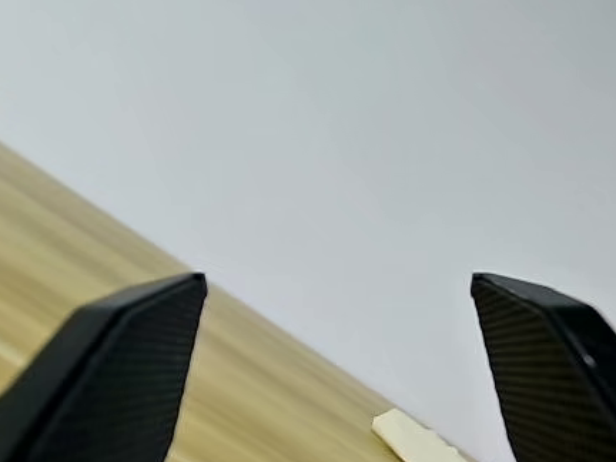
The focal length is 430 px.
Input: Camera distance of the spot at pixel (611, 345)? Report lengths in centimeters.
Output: The depth is 6.3 cm.
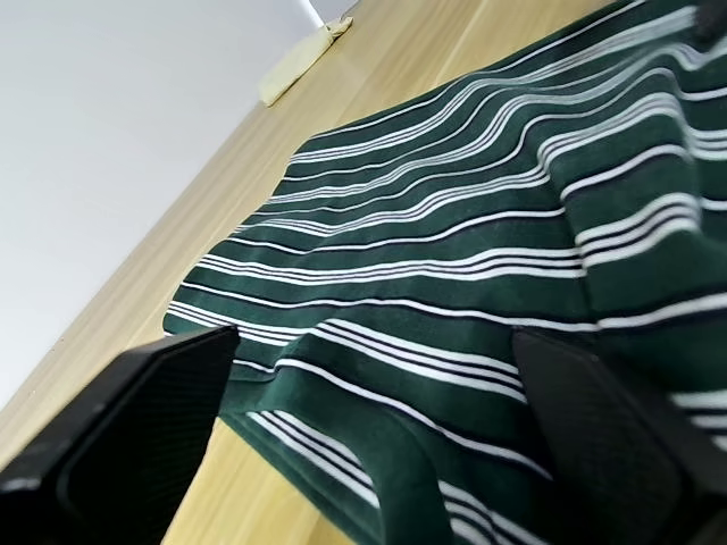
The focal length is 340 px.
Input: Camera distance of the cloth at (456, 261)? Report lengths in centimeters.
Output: The depth is 13.4 cm.
